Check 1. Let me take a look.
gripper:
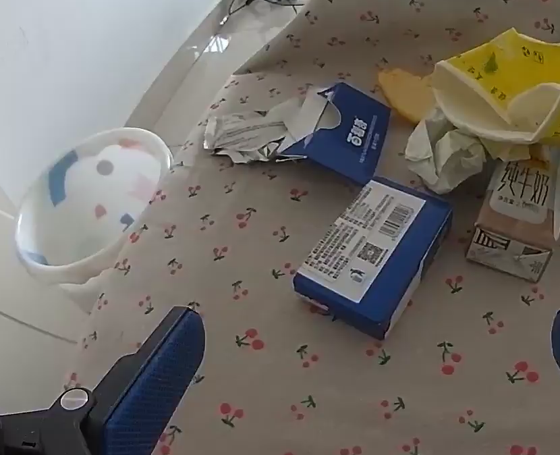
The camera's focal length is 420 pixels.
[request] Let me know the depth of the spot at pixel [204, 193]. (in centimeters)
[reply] ~31.9 cm.
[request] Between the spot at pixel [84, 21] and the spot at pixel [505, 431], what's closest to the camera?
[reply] The spot at pixel [505, 431].
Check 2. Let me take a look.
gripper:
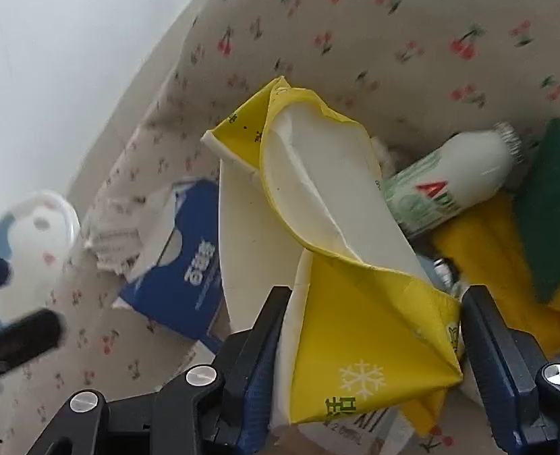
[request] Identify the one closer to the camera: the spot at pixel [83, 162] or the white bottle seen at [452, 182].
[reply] The white bottle seen at [452, 182].
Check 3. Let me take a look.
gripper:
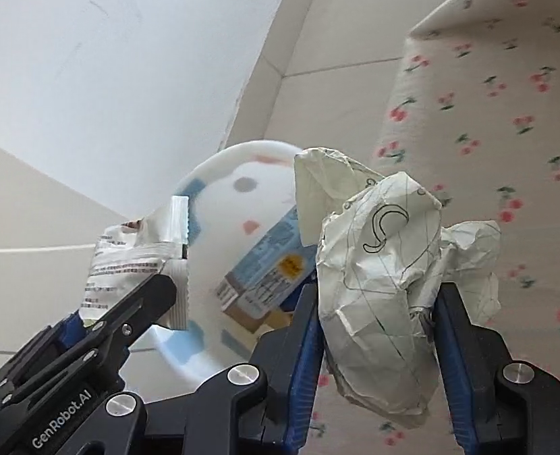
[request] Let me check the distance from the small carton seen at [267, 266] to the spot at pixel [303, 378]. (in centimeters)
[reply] ~27.6 cm.
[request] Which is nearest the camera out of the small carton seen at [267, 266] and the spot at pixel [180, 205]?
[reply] The spot at pixel [180, 205].
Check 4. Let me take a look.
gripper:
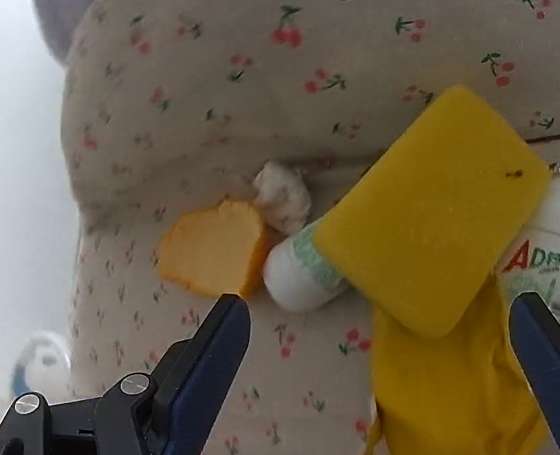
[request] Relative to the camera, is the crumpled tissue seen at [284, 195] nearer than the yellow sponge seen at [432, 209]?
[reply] No.
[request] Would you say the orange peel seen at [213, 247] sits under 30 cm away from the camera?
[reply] Yes.
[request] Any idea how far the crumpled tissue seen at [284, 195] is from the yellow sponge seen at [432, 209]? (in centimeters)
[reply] ~10.5 cm.
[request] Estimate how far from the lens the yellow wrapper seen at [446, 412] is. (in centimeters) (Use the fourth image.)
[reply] ~13.0 cm.
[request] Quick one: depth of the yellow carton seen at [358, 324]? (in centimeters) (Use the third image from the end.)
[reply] ~9.5 cm.
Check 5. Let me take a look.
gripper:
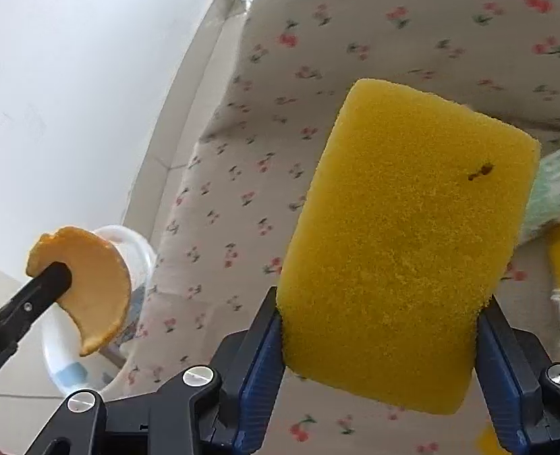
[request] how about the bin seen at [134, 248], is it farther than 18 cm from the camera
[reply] Yes.
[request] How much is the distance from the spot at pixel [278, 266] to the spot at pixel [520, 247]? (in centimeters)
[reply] ~15.6 cm.
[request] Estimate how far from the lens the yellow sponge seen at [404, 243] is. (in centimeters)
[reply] ~9.6 cm.
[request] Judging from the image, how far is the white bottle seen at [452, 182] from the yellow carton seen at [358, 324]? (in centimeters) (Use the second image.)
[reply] ~12.2 cm.
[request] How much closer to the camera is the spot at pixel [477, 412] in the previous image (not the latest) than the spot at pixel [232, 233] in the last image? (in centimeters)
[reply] 19.2 cm.
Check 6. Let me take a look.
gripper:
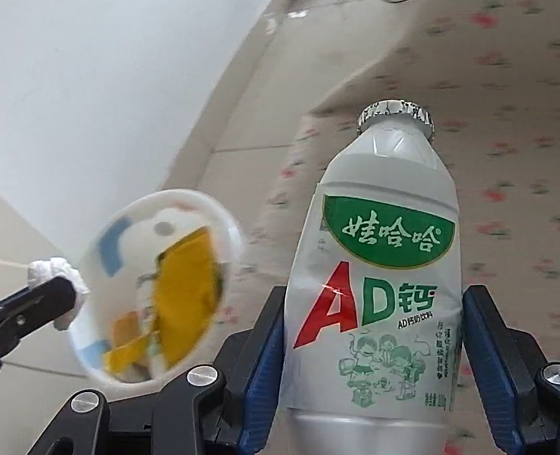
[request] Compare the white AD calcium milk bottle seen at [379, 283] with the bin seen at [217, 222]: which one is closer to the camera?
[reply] The white AD calcium milk bottle.
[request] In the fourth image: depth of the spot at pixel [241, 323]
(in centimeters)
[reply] ~11.1 cm.
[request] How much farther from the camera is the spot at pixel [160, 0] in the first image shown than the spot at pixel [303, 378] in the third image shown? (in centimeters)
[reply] 87.6 cm.
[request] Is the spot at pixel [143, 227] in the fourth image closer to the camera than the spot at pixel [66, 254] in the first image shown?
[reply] Yes.
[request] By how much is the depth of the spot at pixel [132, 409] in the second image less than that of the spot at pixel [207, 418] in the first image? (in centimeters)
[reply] 13.2 cm.
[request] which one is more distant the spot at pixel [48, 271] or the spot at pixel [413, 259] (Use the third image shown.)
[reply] The spot at pixel [48, 271].
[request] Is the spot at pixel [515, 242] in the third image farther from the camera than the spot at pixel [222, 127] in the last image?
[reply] No.
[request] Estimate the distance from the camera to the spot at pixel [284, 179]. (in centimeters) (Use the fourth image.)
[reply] ~22.5 cm.
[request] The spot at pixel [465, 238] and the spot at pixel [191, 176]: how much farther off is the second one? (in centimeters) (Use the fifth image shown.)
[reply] ~27.6 cm.
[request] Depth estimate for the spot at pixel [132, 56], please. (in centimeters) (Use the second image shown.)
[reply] ~91.9 cm.
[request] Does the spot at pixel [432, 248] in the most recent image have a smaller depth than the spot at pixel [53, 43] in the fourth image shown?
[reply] Yes.
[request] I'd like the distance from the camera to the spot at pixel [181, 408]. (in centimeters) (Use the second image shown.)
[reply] ~7.2 cm.
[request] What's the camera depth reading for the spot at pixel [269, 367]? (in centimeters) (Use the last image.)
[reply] ~9.3 cm.
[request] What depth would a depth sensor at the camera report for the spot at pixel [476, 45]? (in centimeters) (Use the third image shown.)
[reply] ~21.6 cm.
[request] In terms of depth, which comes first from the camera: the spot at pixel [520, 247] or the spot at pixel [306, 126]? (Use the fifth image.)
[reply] The spot at pixel [520, 247].
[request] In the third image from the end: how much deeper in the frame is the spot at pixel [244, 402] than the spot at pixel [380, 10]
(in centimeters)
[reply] ~8.7 cm.
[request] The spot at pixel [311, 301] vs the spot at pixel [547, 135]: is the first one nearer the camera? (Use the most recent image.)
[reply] Yes.
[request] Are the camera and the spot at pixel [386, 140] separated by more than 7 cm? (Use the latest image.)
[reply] Yes.
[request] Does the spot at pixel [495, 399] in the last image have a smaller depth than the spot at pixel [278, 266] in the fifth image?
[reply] Yes.
